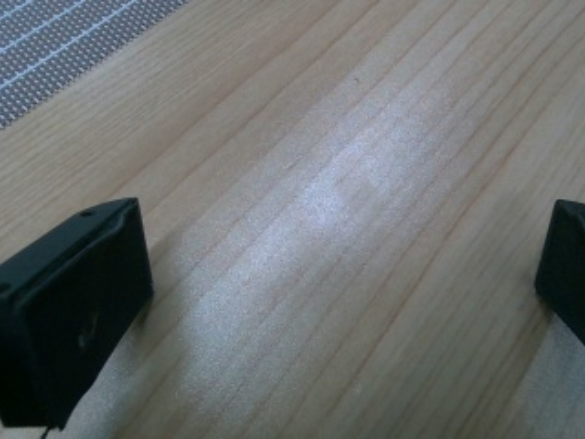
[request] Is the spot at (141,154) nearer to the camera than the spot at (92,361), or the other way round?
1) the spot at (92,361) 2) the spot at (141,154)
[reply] 1) the spot at (92,361)
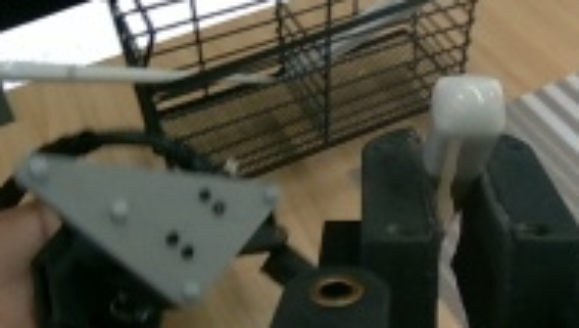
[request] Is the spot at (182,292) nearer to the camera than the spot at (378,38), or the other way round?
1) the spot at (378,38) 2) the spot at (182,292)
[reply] 2) the spot at (182,292)
